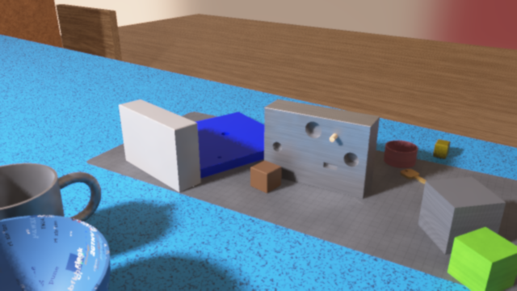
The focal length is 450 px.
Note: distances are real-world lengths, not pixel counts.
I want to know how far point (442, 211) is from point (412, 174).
14.0 cm
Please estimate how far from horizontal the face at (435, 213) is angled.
90°
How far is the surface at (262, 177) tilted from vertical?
1°
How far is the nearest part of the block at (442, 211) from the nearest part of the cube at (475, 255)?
1.3 cm
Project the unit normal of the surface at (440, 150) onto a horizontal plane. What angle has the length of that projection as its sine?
90°
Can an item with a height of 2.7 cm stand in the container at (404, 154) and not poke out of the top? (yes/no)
no
